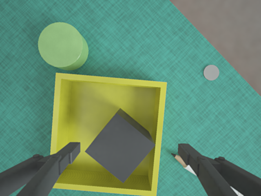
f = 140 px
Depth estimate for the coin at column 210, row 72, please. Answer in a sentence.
Measured from the camera, the coin at column 210, row 72 is 21.7 centimeters away.
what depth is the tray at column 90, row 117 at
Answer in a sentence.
The depth of the tray at column 90, row 117 is 21.8 centimeters.
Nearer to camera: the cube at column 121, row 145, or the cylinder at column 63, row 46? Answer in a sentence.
Measured from the camera, the closer of the cube at column 121, row 145 and the cylinder at column 63, row 46 is the cube.
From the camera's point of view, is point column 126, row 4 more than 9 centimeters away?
yes
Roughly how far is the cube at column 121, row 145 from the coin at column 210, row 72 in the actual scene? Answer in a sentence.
The cube at column 121, row 145 and the coin at column 210, row 72 sit about 17.3 centimeters from each other.
